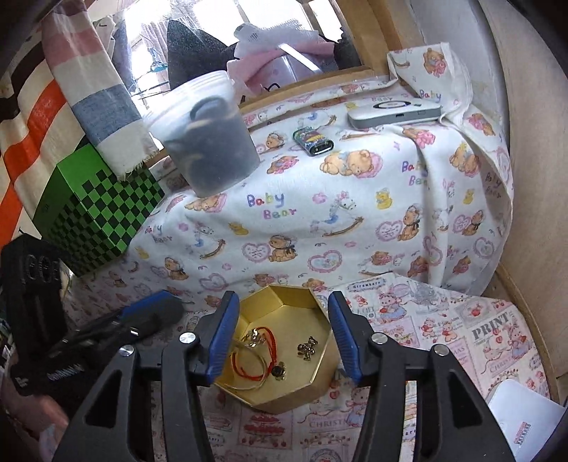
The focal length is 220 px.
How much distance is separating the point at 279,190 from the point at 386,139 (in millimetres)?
97

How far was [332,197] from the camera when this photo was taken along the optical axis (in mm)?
167

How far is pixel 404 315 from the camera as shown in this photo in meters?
0.18

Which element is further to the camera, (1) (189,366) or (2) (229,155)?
(2) (229,155)

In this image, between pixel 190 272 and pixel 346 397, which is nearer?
pixel 346 397

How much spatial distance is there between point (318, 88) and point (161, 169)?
24.8cm

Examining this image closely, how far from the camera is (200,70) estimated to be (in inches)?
11.37

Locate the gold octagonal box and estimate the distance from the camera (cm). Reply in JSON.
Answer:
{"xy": [321, 382], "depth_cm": 14.0}

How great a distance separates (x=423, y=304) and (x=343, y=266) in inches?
3.91

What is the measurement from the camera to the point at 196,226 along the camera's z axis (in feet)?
0.65

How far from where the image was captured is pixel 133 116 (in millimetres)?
189

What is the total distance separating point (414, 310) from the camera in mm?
184

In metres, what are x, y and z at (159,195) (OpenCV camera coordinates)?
(-0.185, -0.065, 0.281)

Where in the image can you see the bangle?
[249, 359]

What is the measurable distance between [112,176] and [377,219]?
0.30 meters

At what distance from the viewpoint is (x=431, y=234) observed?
0.18m

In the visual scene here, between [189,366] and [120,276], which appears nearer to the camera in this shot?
[189,366]

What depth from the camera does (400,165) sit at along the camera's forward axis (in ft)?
0.49

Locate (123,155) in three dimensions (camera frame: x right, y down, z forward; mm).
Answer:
(-185, -97, 186)
